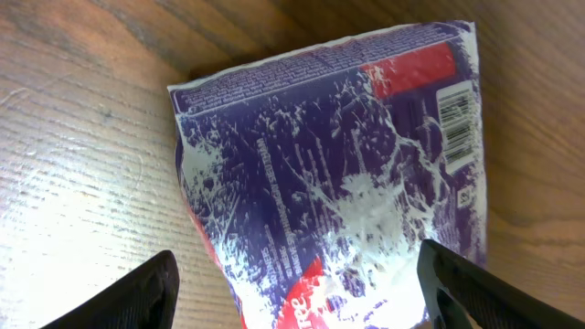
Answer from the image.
You point straight at the package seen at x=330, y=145 after moving 13 mm to the right and 36 mm up.
The forward distance from the fingertips along the gripper's axis to the package is 19 mm.
